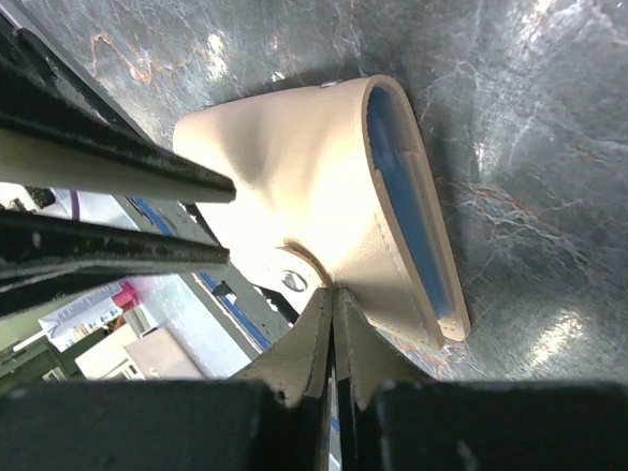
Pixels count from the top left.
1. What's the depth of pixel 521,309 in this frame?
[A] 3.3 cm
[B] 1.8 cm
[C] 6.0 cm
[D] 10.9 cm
[D] 10.9 cm
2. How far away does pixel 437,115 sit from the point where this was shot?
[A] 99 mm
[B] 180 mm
[A] 99 mm
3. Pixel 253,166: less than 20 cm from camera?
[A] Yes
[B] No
[A] Yes
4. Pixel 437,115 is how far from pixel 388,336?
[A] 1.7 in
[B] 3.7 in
[B] 3.7 in
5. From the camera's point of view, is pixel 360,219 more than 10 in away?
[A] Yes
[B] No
[B] No
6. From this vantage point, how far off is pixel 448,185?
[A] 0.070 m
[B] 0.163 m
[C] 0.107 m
[C] 0.107 m
